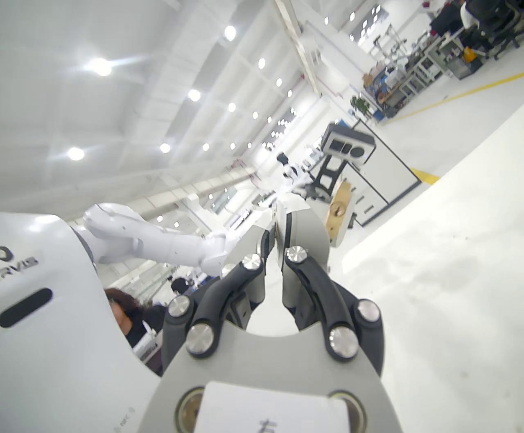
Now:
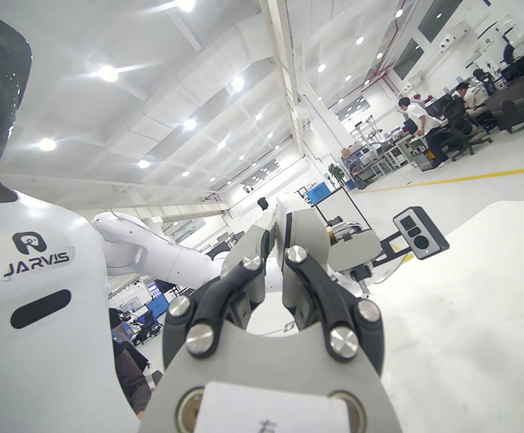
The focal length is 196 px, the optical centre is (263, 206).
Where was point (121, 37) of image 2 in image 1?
[99, 26]
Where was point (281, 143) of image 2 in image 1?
[293, 88]
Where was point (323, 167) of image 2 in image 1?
[345, 103]
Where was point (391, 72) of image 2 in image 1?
out of view
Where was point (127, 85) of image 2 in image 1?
[124, 73]
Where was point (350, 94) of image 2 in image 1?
[362, 6]
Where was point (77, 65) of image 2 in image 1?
[70, 70]
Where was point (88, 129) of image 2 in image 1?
[104, 129]
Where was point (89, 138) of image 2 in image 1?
[108, 138]
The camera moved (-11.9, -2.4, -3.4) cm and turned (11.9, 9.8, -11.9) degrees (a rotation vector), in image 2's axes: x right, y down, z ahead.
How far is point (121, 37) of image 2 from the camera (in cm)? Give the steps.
In image 1: (99, 26)
Lens distortion: too large to triangulate
Estimated depth ≈ 204.7 cm
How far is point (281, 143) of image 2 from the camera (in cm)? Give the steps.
In image 1: (293, 88)
Lens distortion: small
Without the rotation = (293, 88) rotated by (-11.9, -9.8, 11.9) degrees = (275, 144)
Parallax in x = 275 - 281 = -6 px, too small to triangulate
Estimated depth ≈ 598.8 cm
